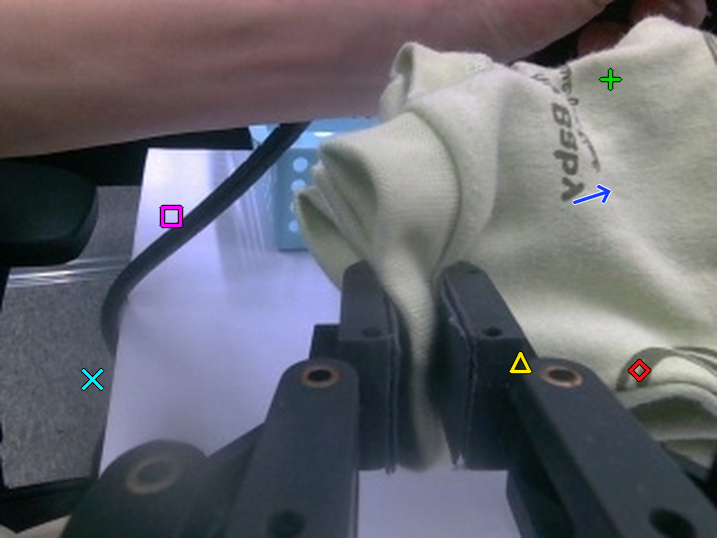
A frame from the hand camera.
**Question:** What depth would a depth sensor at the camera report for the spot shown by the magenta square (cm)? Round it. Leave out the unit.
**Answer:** 36

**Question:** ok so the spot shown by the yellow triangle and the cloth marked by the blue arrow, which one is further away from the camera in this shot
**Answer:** cloth marked by the blue arrow

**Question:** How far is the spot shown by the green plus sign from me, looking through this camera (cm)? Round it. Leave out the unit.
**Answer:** 11

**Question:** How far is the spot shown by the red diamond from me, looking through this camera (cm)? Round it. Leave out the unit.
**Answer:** 9

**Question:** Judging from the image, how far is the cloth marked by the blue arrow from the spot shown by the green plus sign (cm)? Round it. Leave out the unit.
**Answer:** 3

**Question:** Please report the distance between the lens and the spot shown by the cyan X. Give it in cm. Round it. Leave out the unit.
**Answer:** 105

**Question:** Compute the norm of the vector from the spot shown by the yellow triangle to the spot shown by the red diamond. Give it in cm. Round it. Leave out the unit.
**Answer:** 3

